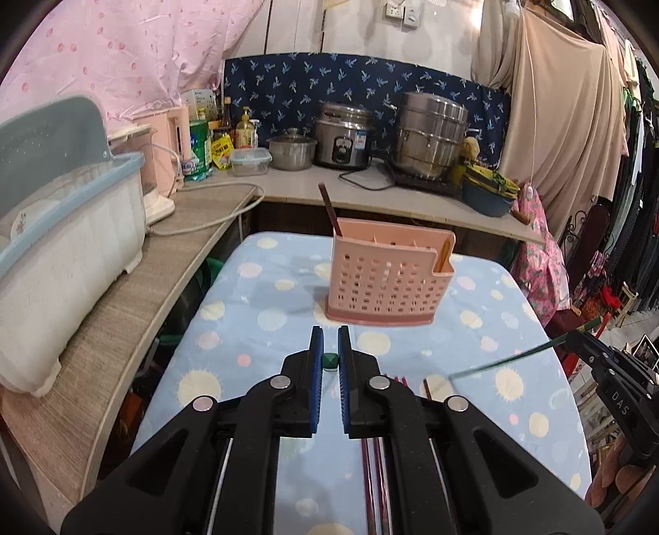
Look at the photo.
(1) Looking at this photo, what's the depth of the tabletop at pixel (247, 329)?
Solution: approximately 0.36 m
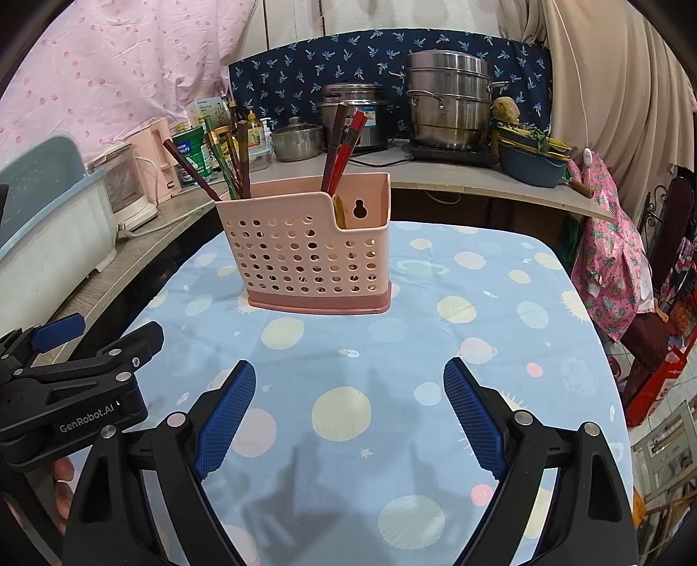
(2) Looking at this photo, what's the depth of pixel (313, 341)?
Solution: approximately 0.28 m
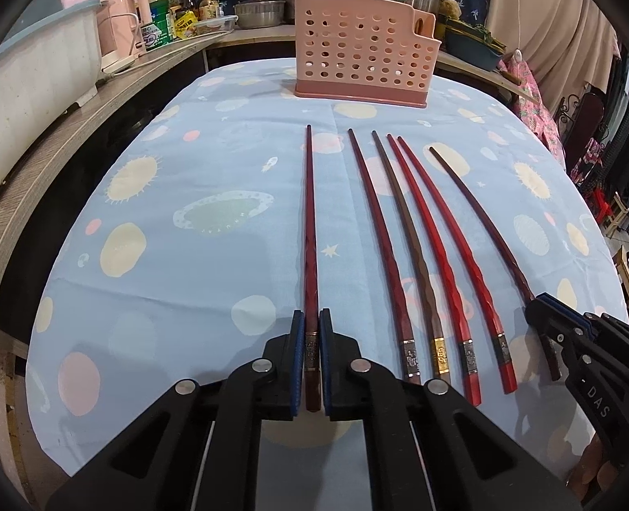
(3) Looking at this photo, what's the depth of the pink perforated utensil holder at pixel (360, 52)?
Solution: approximately 0.22 m
